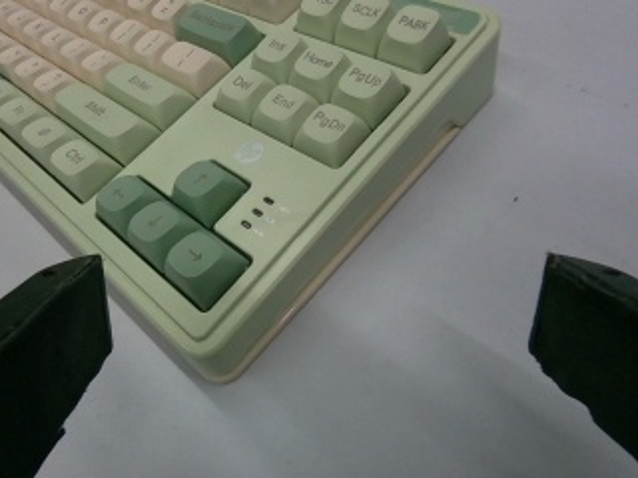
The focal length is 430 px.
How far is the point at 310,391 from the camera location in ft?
0.399

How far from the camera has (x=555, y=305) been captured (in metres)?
0.084

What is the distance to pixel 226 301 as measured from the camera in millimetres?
114

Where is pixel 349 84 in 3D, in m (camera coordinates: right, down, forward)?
(0.009, -0.049, 0.138)

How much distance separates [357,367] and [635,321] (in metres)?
0.070

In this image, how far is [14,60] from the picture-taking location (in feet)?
0.596

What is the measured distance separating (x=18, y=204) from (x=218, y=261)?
11.8cm

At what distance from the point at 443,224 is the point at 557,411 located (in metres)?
0.062

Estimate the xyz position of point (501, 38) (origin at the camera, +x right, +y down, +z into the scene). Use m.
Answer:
(0.079, -0.088, 0.197)

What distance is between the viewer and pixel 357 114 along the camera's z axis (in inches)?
5.42

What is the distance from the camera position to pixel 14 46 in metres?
0.189

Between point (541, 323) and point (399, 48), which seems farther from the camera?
point (399, 48)

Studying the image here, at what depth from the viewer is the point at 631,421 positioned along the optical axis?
0.237 ft

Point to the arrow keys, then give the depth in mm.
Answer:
(174, 226), 121 mm

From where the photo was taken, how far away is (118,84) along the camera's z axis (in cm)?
16.1

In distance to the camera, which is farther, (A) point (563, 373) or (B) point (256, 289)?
(B) point (256, 289)

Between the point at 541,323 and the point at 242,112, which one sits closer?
the point at 541,323
